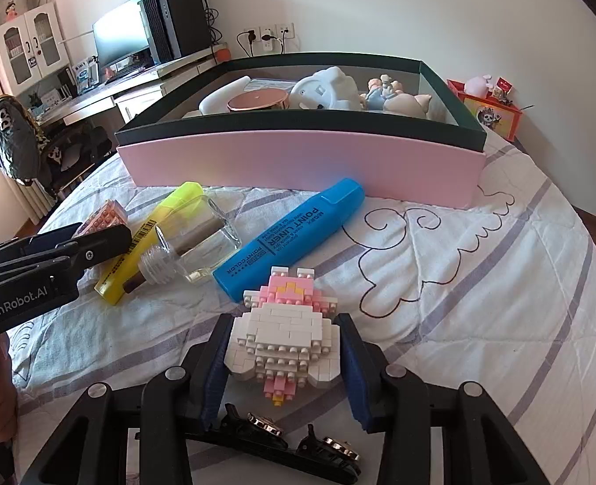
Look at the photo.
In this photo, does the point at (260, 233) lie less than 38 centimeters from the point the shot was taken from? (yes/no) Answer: Yes.
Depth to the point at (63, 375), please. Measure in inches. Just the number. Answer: 3.8
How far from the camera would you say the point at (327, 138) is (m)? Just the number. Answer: 0.153
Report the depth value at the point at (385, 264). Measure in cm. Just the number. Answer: 13.7
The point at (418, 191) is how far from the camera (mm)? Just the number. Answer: 163
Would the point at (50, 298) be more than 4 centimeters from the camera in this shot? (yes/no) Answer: Yes.
